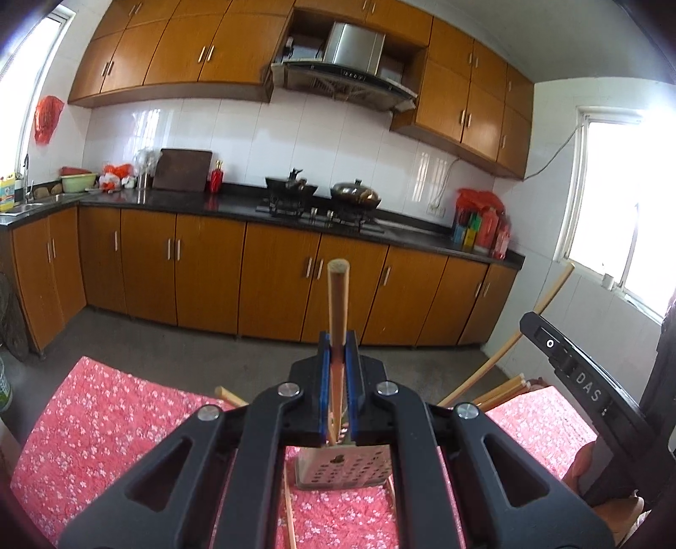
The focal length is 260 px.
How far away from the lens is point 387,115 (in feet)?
5.41

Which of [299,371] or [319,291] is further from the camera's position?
[319,291]

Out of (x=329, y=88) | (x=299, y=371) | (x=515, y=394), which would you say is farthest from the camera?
(x=329, y=88)

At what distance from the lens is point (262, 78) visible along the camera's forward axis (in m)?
1.10

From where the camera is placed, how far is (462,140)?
4.762 feet

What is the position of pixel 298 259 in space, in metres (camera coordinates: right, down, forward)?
(-0.200, -0.085, 1.337)

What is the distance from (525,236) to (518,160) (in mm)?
626

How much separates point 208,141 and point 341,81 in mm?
987

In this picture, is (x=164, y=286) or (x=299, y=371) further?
(x=164, y=286)

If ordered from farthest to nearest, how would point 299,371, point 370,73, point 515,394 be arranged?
1. point 370,73
2. point 515,394
3. point 299,371

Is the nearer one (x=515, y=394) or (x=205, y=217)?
(x=515, y=394)

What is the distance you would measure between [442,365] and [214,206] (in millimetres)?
1778

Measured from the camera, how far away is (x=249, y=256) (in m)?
1.28

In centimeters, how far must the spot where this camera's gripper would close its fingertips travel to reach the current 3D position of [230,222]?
122.0

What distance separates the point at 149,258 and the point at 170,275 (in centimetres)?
16.2

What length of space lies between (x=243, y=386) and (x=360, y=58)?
200.5cm

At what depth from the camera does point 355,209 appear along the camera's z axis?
1.54 m

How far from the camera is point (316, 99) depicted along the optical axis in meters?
1.52

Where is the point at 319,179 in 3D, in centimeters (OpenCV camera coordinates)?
(-12.3, -68.2, 174.7)

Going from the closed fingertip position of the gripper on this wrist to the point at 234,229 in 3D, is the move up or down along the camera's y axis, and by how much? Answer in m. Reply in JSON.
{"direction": "up", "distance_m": 0.267}

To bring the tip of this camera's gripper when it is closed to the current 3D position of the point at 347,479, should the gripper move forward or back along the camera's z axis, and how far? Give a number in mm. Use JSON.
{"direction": "forward", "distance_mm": 131}

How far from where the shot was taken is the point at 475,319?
1.76m

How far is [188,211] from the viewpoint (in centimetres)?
112.2

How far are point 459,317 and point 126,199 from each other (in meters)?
2.31

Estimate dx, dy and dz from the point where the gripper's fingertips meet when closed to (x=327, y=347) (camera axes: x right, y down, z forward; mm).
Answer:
(-4, -5, -25)

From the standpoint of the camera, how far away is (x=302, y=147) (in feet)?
5.38

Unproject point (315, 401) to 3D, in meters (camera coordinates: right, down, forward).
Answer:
(-0.007, 0.039, 0.074)
